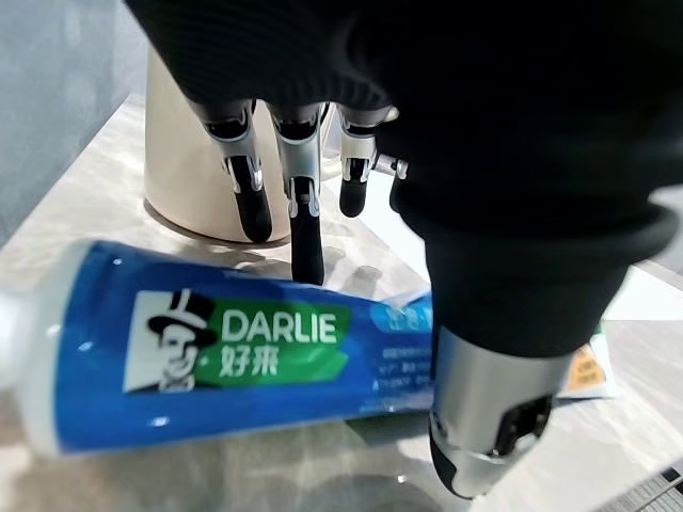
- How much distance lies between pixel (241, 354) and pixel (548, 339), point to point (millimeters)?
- About 72 millimetres.
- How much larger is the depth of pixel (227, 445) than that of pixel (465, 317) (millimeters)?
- About 41 millimetres.
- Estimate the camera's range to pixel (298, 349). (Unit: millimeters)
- About 96 millimetres.
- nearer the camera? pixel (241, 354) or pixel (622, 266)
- Pixel (622, 266).
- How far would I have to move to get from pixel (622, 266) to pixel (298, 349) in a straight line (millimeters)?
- About 76 millimetres.
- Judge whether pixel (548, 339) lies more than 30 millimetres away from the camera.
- Yes.
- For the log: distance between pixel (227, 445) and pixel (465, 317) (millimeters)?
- About 87 millimetres.
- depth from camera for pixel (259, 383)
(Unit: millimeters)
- About 92 millimetres.
